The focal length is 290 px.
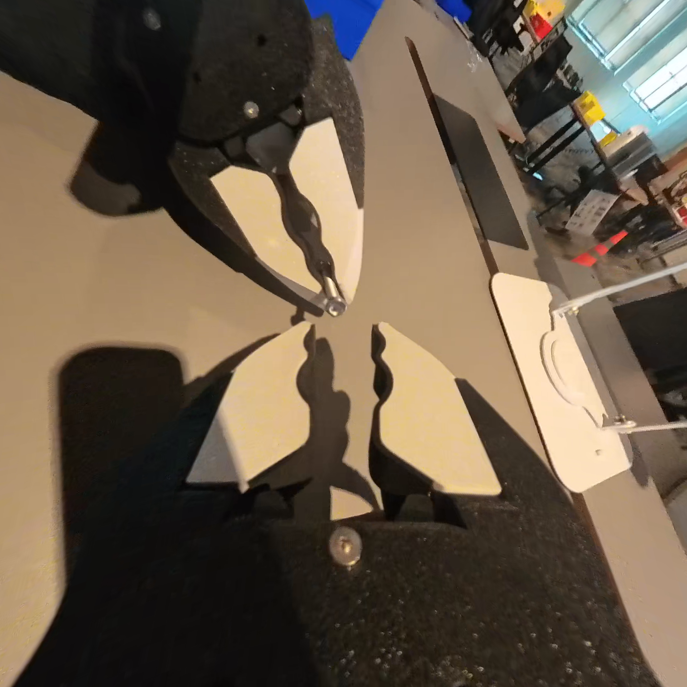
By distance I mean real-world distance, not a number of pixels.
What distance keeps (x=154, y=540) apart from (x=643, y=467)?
1.613 ft

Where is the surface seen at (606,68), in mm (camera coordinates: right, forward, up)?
(4327, 4739, 4515)

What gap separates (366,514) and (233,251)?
180mm

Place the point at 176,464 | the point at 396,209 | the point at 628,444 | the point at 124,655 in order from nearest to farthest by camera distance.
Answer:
the point at 124,655
the point at 176,464
the point at 396,209
the point at 628,444

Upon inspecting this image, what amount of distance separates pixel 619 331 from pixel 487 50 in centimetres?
254.3

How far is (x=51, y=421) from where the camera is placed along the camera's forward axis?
4.67 inches

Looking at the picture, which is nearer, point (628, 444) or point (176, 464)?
point (176, 464)

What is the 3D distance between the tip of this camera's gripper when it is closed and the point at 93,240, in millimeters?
136

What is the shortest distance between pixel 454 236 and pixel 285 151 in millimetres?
225

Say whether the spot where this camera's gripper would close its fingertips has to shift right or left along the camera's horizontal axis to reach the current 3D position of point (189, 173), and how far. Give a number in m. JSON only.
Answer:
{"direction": "left", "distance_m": 0.072}

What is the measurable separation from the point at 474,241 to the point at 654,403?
2.046m

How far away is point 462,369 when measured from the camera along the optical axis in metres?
0.248

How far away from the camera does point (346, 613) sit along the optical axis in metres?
0.041

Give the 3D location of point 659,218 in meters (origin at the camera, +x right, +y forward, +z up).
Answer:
(4.497, 4.105, 1.786)

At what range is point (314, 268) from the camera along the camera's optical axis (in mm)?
170

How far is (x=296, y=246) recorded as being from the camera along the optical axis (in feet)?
0.508

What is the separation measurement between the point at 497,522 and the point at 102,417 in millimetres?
153

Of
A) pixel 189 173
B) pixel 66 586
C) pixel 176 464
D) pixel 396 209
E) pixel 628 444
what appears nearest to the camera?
pixel 176 464

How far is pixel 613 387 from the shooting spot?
141.0 cm

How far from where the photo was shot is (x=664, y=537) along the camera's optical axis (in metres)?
0.308

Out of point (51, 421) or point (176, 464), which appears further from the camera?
point (51, 421)

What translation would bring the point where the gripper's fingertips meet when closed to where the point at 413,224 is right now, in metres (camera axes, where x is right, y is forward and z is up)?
(0.070, 0.144, 0.108)

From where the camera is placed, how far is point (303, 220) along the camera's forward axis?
220mm

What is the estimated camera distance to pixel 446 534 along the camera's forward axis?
0.164ft

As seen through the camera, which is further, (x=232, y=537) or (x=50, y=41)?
(x=50, y=41)

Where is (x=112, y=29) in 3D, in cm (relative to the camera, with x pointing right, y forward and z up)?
(-8.9, 11.1, 12.0)

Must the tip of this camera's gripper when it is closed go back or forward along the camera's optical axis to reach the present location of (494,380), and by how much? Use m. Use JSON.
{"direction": "forward", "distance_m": 0.120}
